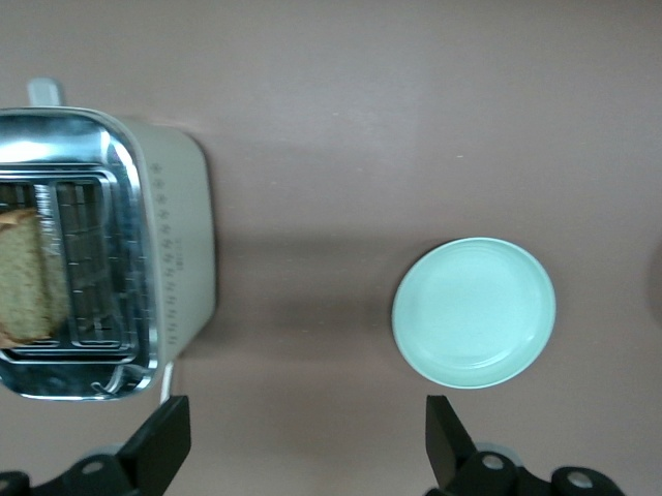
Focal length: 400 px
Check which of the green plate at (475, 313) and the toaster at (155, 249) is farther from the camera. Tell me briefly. The green plate is further away.
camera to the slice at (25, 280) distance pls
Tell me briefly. Somewhere near 311 mm.
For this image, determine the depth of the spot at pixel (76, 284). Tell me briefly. Depth: 334 mm.
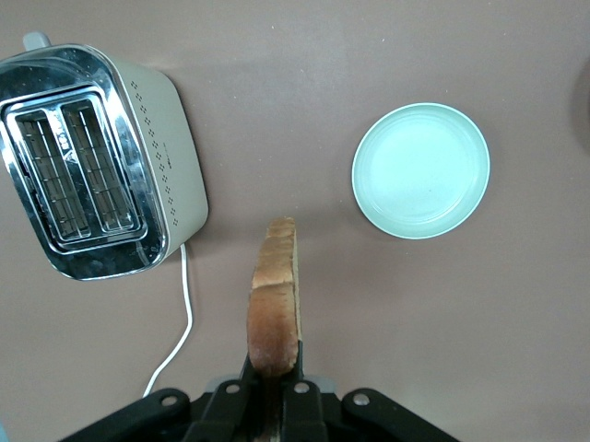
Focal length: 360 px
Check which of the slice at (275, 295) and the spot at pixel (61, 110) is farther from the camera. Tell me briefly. The spot at pixel (61, 110) is further away.
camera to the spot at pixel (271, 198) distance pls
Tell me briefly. Somewhere near 566 mm.
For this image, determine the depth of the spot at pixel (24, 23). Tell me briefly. Depth: 516 mm.
